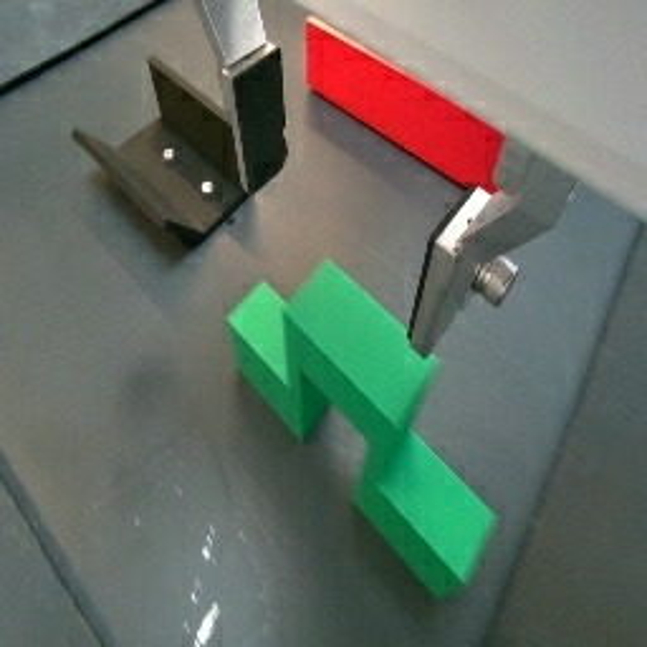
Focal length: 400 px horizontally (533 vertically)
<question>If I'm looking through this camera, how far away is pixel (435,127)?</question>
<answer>The depth of pixel (435,127) is 339 mm.</answer>
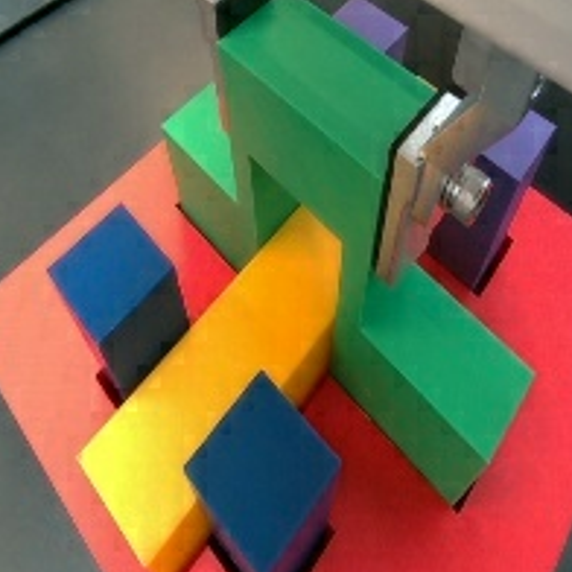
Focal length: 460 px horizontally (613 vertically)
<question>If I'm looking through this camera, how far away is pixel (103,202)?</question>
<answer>The depth of pixel (103,202) is 231 mm.</answer>
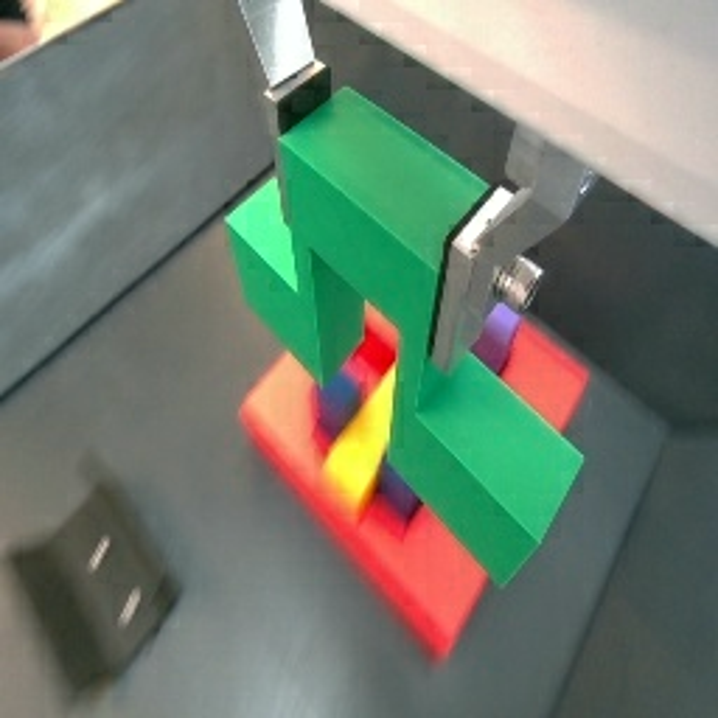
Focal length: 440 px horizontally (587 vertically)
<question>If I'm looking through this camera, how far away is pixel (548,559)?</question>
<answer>The depth of pixel (548,559) is 391 mm.</answer>
